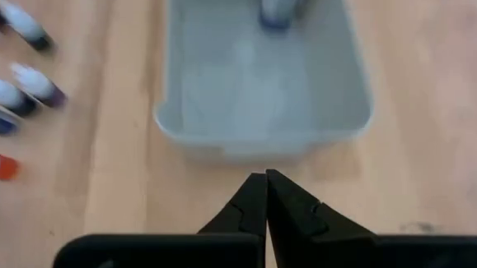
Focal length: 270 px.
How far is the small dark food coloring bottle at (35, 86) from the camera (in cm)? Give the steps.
Actual size ≈ 1.9 cm
Edges: (30, 94), (44, 75)
Size in pixels = √((44 − 30)² + (94 − 75)²) = 24 px
Depth = focal length × actual size ÷ size in pixels = 270 × 1.9 ÷ 24 = 21.4 cm
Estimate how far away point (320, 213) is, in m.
0.069
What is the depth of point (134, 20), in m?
0.280
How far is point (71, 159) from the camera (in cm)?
22.4
